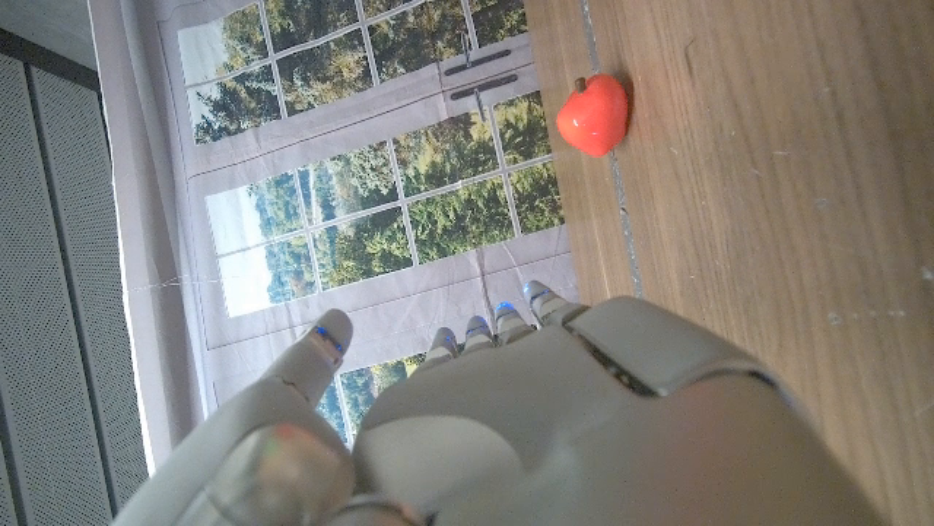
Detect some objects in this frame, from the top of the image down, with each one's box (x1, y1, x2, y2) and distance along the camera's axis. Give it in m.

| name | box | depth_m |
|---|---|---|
| printed window curtain | [90, 0, 576, 469] | 0.648 |
| red toy apple | [556, 75, 629, 156] | 0.276 |

